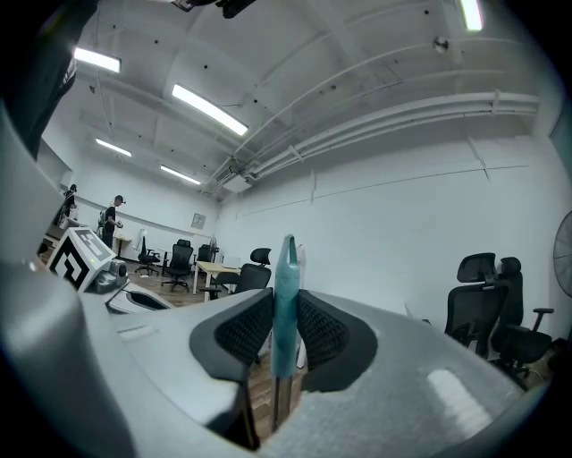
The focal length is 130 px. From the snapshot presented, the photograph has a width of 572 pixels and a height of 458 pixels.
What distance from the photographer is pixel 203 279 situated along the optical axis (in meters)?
3.426

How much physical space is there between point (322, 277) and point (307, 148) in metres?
1.804

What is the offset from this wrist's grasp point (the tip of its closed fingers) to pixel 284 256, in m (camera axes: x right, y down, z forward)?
(0.006, -0.029, -0.001)

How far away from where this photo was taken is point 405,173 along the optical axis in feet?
3.968

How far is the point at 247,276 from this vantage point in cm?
137.8

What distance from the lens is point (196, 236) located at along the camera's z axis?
426.6cm

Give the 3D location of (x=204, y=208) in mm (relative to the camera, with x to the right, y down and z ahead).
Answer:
(-2988, -622, 4518)

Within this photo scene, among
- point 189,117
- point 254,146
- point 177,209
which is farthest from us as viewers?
point 177,209

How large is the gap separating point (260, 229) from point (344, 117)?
8.613 ft

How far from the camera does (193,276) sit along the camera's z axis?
11.384ft

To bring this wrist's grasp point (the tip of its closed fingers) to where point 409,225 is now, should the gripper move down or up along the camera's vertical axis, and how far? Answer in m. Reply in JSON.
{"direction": "up", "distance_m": 0.051}

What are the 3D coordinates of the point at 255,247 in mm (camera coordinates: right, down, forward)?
(-628, 450, 2747)

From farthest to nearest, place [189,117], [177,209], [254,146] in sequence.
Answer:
[177,209] > [254,146] > [189,117]

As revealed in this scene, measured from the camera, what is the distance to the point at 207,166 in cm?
342.9

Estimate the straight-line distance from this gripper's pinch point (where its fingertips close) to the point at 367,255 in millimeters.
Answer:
1554

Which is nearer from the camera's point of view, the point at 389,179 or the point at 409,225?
the point at 409,225

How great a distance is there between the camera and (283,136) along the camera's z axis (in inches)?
82.23

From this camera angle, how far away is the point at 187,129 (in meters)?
2.114

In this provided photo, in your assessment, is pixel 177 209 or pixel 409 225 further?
pixel 177 209

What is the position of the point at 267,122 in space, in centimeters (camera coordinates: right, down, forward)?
(-24.4, -144.0, 159.7)

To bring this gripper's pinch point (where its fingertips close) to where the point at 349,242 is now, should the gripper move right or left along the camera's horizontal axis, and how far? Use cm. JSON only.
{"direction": "right", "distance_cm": 77.8}

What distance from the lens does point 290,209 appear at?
7.657ft

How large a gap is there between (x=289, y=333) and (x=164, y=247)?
5.178 m

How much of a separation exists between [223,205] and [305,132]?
378.3 cm

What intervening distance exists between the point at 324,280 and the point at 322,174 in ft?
5.224

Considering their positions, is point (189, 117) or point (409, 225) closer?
point (409, 225)

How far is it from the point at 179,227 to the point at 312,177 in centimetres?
444.7
